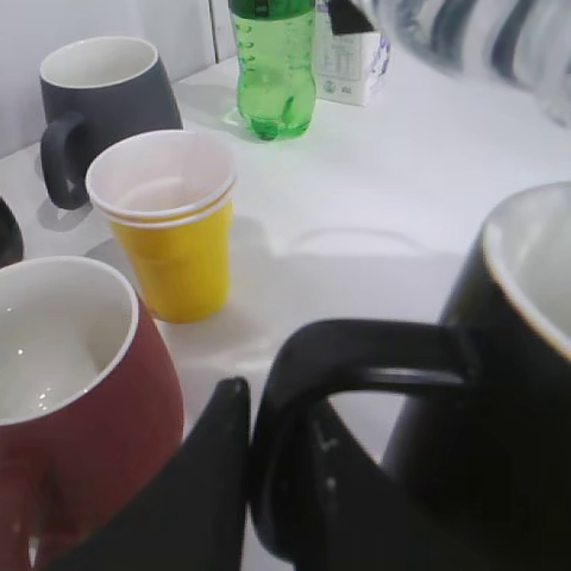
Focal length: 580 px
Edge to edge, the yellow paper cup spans 2 in.
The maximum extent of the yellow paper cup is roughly 4 in.
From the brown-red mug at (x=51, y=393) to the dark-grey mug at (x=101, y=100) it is 7 in.
